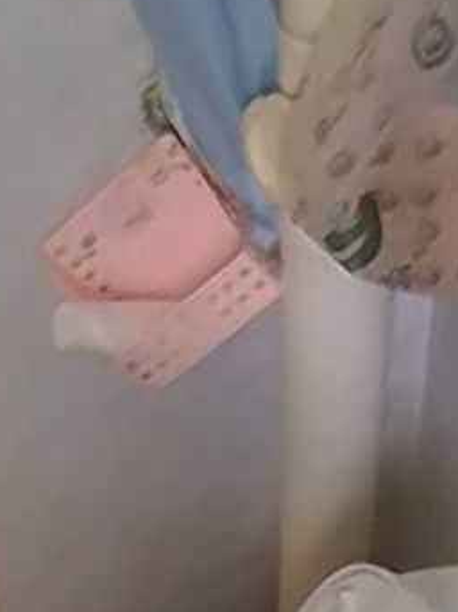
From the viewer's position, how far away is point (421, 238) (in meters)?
0.85

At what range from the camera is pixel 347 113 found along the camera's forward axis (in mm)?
811

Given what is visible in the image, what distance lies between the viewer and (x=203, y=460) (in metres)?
1.39

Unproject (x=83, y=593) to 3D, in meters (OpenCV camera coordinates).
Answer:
(-0.192, 0.375, 1.454)

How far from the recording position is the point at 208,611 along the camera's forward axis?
1466 mm

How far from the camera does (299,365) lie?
1.33 meters

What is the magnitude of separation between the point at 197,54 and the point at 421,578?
0.57 meters

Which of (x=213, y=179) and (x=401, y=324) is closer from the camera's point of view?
(x=213, y=179)

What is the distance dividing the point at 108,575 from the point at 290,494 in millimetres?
263

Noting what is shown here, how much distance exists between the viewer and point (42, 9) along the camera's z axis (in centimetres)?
107.6

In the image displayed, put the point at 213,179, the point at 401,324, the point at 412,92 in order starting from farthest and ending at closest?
the point at 401,324, the point at 213,179, the point at 412,92

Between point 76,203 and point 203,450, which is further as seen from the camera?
point 203,450

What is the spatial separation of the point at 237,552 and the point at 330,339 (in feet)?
1.06

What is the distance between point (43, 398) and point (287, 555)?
0.37 metres

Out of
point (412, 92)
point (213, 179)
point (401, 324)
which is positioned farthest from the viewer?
point (401, 324)

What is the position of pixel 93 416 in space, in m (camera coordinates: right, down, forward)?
(-0.161, 0.131, 1.346)

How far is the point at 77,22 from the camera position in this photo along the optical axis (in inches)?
42.45

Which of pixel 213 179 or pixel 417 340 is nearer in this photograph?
pixel 213 179

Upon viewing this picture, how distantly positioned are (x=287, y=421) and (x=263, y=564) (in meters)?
0.21

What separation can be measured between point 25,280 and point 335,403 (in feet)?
1.27

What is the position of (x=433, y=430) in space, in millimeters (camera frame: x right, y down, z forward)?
(242, 147, 1325)

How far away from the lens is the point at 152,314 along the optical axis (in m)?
1.09

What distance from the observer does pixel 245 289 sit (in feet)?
3.61
